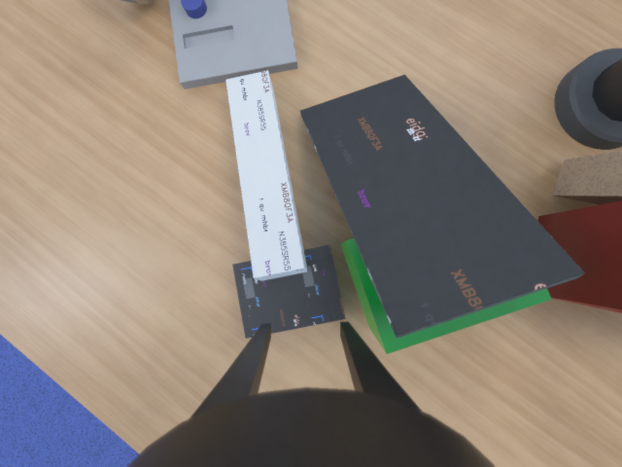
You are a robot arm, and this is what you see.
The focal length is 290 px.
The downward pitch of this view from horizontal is 85°.
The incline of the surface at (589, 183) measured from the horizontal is 90°.
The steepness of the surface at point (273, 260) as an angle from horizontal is 9°.
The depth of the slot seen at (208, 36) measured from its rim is 0.5cm.
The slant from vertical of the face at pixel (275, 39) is 90°.
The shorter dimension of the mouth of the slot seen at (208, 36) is 1.5cm.
